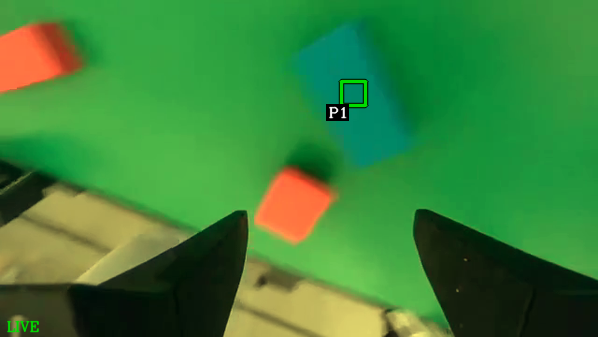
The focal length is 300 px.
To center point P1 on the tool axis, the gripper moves 1.4 cm to the right and 4.0 cm up.
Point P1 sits 13.6 cm from the camera.
